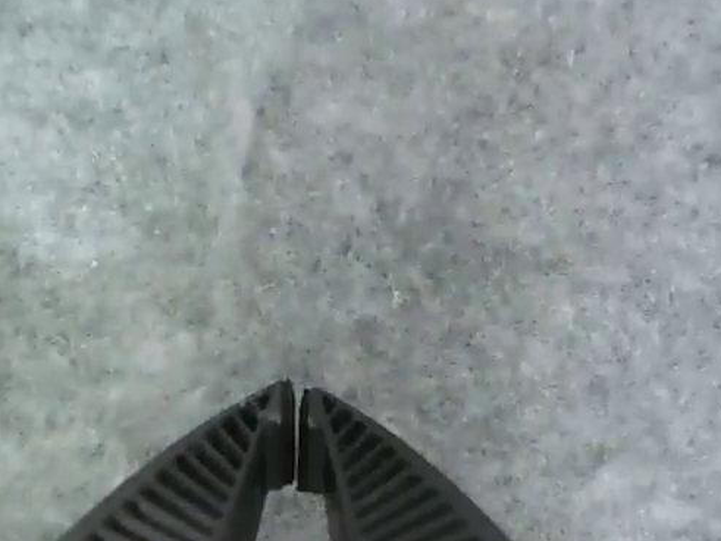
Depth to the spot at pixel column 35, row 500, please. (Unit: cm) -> Relative to the camera, the spot at pixel column 35, row 500 sits at a depth of 13.0 cm.
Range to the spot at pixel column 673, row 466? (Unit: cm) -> The depth of the spot at pixel column 673, row 466 is 15.3 cm.
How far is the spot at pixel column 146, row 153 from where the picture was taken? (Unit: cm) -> The spot at pixel column 146, row 153 is at a depth of 15.0 cm.
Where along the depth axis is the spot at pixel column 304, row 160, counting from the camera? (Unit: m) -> The spot at pixel column 304, row 160 is at a depth of 0.156 m.
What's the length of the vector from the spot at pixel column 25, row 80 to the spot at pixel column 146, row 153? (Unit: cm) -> The distance separating the spot at pixel column 25, row 80 and the spot at pixel column 146, row 153 is roughly 3.2 cm.
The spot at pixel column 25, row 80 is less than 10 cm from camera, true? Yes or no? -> No.
